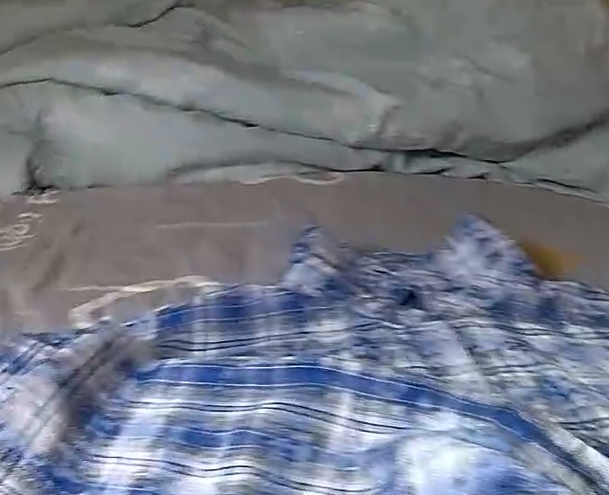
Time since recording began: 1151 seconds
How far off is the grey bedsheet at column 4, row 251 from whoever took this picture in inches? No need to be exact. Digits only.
20

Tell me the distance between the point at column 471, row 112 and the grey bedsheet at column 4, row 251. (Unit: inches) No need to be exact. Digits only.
23

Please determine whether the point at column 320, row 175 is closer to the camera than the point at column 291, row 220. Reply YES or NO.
NO

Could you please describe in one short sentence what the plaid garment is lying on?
The plaid garment is lying on a greyish-brown fabric with pale markings.

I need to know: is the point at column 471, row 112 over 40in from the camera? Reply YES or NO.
NO

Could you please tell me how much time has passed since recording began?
1151 seconds

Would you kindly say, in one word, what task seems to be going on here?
Folding

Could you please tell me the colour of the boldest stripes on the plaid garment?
Blue

